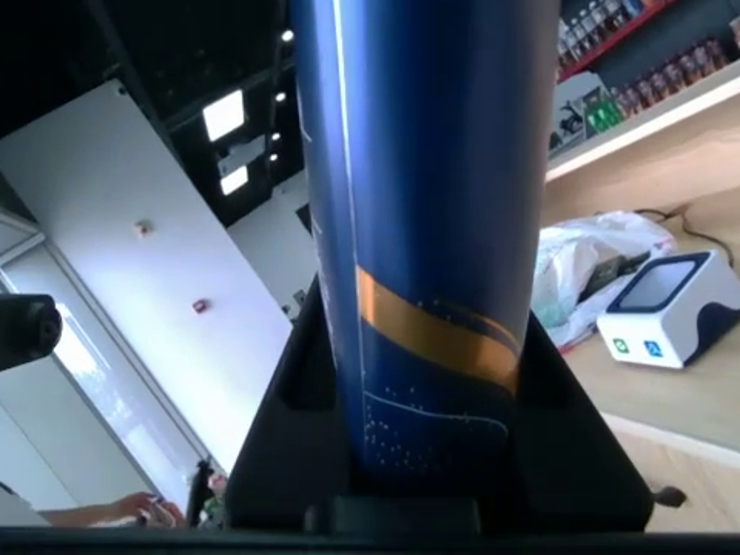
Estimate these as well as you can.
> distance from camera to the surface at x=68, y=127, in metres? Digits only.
3.168
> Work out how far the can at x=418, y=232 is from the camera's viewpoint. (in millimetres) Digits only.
56
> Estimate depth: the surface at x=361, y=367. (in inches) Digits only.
2.6
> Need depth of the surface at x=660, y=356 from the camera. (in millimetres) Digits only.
487
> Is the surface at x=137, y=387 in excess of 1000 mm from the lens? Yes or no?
yes
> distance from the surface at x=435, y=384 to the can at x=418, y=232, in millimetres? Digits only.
20
